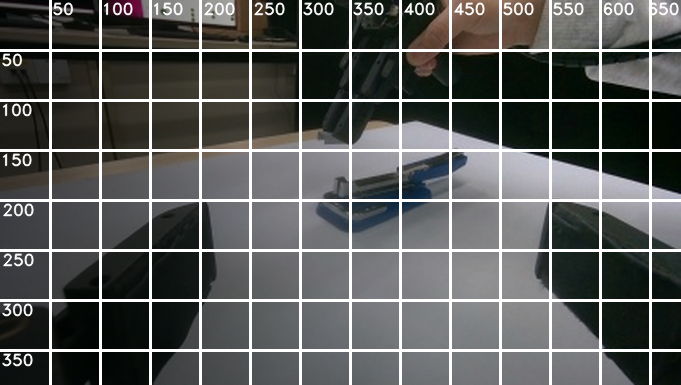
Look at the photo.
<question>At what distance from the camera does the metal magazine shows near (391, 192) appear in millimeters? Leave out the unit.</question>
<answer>366</answer>
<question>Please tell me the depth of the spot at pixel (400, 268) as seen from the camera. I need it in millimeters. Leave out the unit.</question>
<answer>278</answer>
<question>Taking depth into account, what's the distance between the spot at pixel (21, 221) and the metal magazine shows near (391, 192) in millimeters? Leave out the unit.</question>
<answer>324</answer>
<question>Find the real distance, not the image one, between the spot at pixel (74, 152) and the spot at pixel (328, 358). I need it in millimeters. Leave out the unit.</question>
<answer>1488</answer>
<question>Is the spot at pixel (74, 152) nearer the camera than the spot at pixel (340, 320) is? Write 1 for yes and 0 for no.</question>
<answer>0</answer>
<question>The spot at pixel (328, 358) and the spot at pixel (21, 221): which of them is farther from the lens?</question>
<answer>spot at pixel (21, 221)</answer>
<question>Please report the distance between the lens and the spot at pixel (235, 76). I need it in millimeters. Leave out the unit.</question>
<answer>1588</answer>
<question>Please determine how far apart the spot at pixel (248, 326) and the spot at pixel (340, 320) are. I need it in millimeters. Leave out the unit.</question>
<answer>58</answer>
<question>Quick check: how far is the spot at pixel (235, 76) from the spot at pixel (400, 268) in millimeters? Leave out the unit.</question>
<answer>1533</answer>
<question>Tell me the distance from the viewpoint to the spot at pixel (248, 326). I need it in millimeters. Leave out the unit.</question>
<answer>212</answer>
